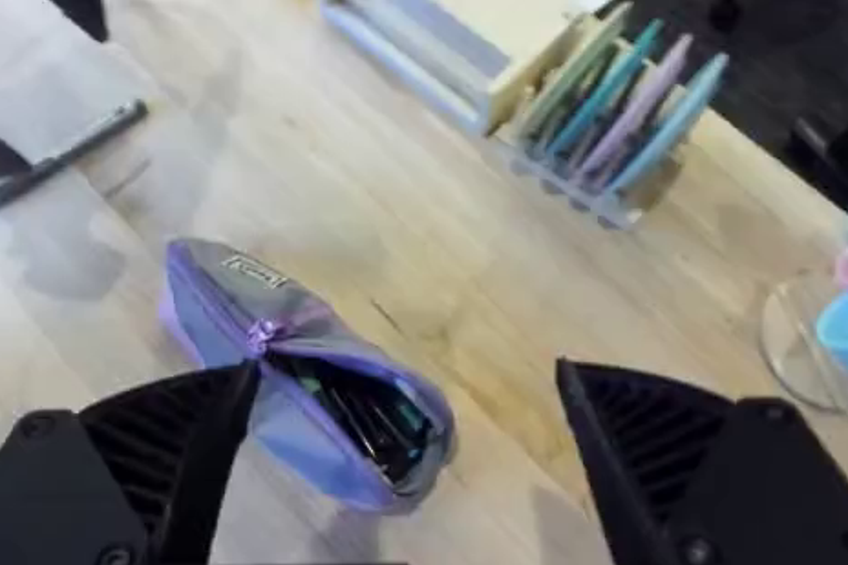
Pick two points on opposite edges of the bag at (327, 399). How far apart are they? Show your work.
True size ≈ 20.7 cm
Edges: (168, 279), (433, 480)
Apparent size = sqrt((433 - 168)^2 + (480 - 279)^2) = 333 px
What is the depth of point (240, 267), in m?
0.42
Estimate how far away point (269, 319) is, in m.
0.38
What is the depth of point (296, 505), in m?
0.43
